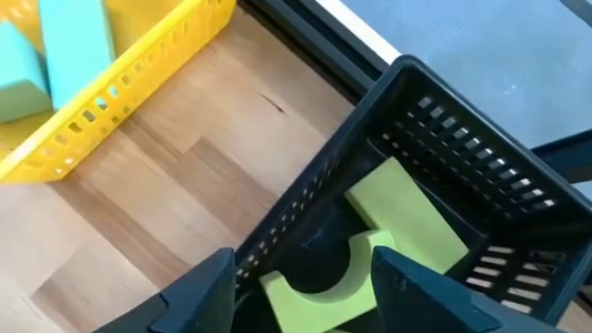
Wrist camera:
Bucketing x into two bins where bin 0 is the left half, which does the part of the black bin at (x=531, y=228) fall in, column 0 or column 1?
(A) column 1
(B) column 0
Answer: A
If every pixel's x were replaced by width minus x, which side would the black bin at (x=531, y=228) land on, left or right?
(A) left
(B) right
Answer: A
